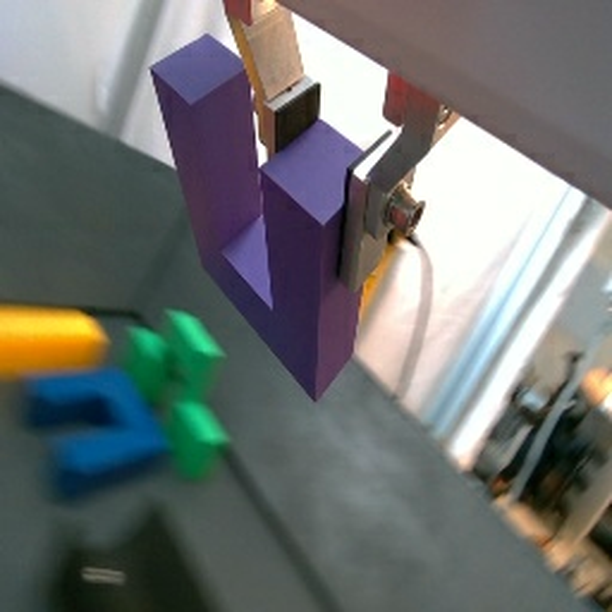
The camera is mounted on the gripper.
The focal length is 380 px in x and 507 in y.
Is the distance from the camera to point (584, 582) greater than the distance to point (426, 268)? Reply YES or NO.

YES

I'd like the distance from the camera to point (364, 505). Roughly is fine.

Maybe 0.45 m.

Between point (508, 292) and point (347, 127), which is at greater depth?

Looks like point (347, 127).

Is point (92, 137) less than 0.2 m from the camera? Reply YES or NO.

NO

